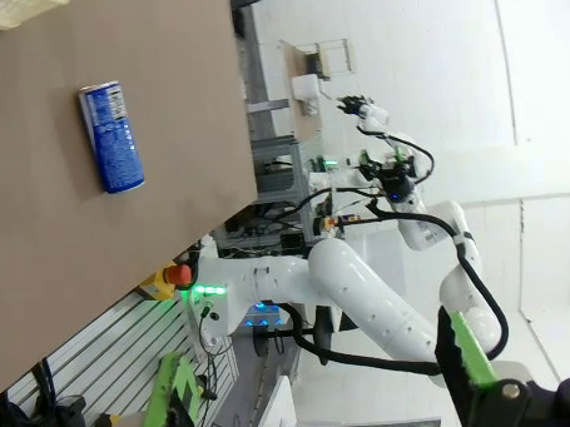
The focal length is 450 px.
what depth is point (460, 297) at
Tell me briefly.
0.99 m.
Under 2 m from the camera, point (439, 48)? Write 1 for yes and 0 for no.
0
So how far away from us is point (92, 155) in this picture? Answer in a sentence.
Point (92, 155) sits about 0.52 m away.
